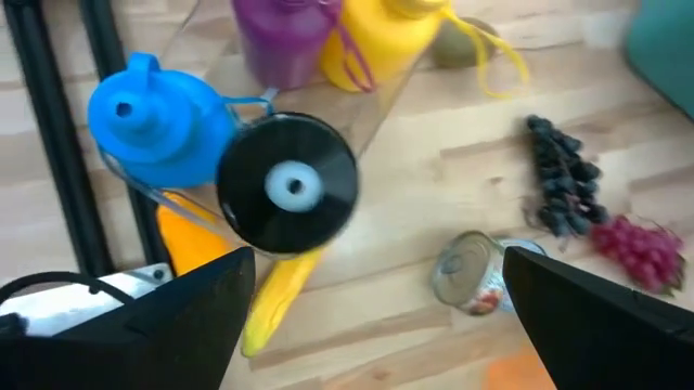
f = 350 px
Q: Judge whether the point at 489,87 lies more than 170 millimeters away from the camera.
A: yes
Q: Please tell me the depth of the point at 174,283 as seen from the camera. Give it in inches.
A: 3.1 inches
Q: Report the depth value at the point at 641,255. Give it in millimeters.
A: 435 millimeters
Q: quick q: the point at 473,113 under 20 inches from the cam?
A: yes
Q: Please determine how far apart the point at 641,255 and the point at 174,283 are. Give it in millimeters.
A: 542 millimeters
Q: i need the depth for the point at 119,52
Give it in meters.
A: 0.314 meters
